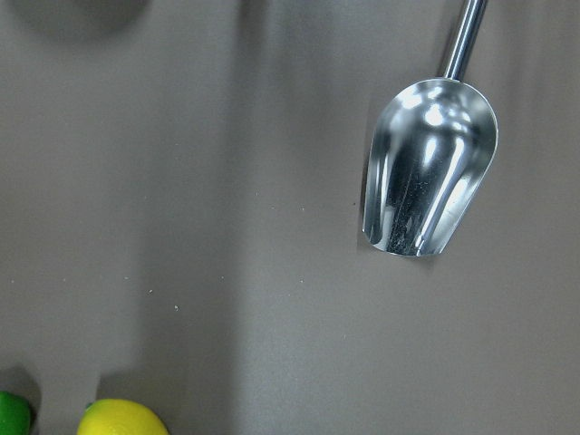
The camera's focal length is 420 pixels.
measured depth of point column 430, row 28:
369 millimetres
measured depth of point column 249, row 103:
369 millimetres
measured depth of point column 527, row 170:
370 millimetres
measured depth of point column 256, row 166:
369 millimetres
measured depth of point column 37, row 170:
369 millimetres
